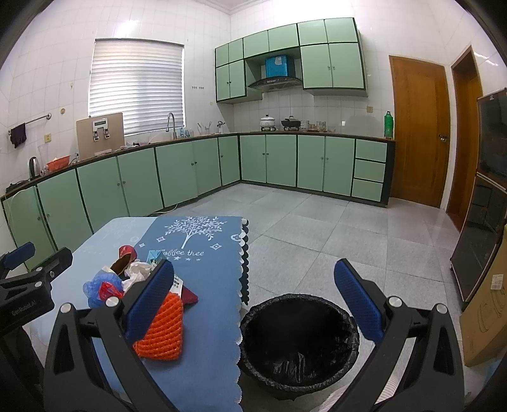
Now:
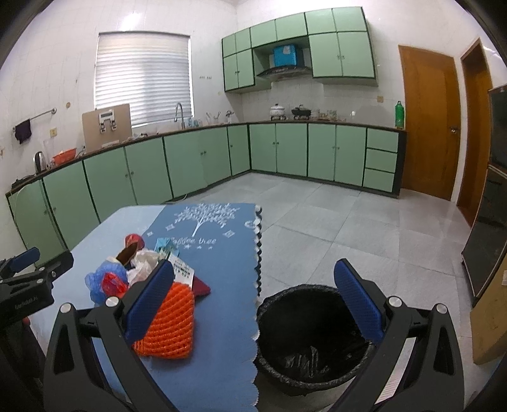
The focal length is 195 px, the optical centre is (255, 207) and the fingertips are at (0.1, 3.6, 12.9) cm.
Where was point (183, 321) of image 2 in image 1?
[173, 326]
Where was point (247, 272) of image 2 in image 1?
[232, 282]
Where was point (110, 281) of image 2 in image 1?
[106, 290]
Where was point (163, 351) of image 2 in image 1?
[155, 353]
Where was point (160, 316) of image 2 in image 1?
[153, 321]
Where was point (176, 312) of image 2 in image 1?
[167, 317]
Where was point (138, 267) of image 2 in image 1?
[133, 277]
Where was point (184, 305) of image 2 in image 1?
[174, 311]
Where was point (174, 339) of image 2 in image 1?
[165, 342]
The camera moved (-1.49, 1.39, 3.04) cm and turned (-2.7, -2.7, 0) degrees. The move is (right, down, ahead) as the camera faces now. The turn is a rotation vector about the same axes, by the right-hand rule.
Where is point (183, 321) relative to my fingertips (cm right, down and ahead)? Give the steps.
In image 1: (173, 326)
Lens distortion: too large to triangulate
Depth by eye ≈ 21.6 cm
Right of the camera ≈ -9.7 cm
Down from the camera ≈ 15.4 cm
Offset = (right, down, depth) - fingertips = (-9.7, 15.4, 21.6) - (0.1, 3.6, 12.9) = (-9.8, 11.8, 8.7) cm
Between the fingers? no
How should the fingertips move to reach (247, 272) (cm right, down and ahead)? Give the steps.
In image 1: (232, 282)
Lens distortion: small
Corrected for the turn = (232, 282) rotated by (2.7, 2.7, 0) degrees = (242, 271)
Shift in x = 242 - 247 = -5 px, too small to triangulate
Depth by eye ≈ 36.2 cm
Right of the camera ≈ -1.6 cm
Down from the camera ≈ 12.5 cm
Offset = (right, down, depth) - fingertips = (-1.6, 12.5, 36.2) - (0.1, 3.6, 12.9) = (-1.7, 8.9, 23.3) cm
Between the fingers? no
